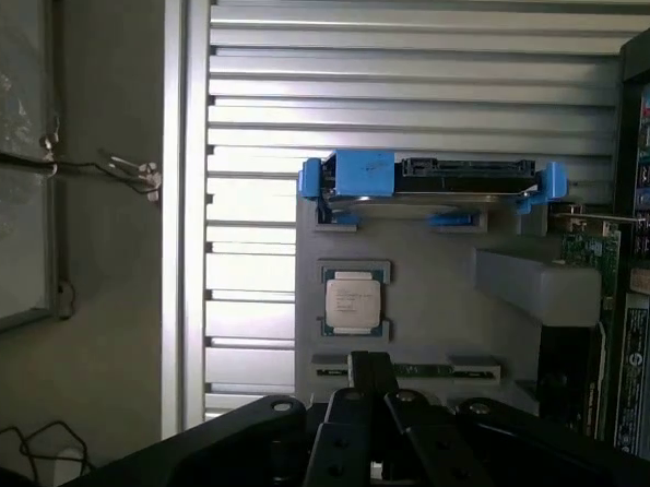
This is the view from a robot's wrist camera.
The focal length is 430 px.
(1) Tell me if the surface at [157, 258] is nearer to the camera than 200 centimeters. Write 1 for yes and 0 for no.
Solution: 1
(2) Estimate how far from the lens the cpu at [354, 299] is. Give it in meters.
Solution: 0.332 meters.
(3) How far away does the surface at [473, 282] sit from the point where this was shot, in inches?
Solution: 13.4 inches.
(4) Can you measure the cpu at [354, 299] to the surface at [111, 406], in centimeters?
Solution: 117.6 centimeters.
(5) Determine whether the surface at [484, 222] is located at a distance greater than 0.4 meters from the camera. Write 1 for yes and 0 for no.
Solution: 0
